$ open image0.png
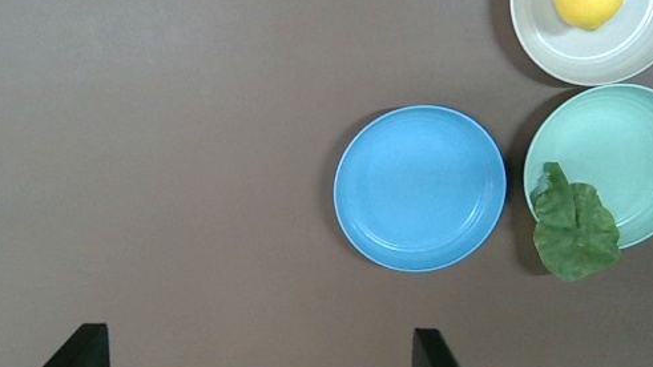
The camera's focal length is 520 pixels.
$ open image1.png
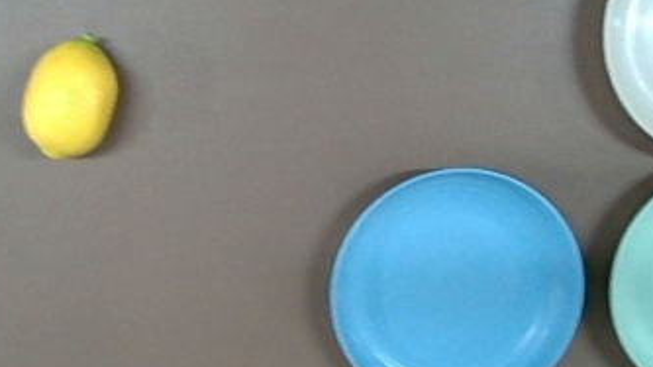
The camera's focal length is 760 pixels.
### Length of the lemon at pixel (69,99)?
9.3 cm end to end.

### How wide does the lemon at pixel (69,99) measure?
Roughly 6.4 cm.

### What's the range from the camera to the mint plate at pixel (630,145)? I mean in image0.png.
Depth: 59.5 cm.

